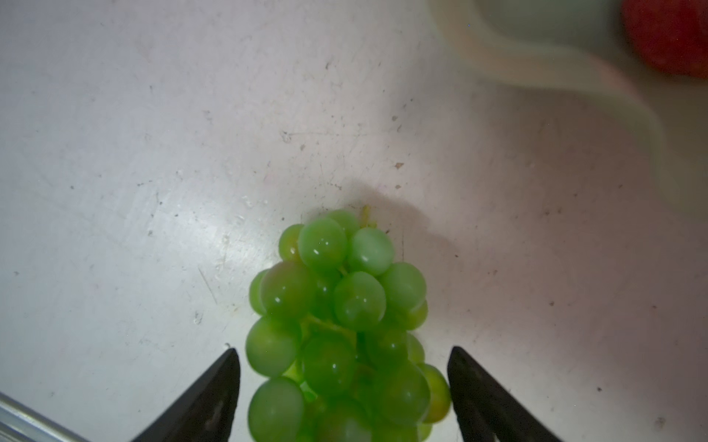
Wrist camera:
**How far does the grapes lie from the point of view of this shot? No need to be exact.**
84 mm

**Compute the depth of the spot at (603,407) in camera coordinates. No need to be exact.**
132 mm

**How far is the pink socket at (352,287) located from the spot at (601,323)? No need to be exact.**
no pink socket in view

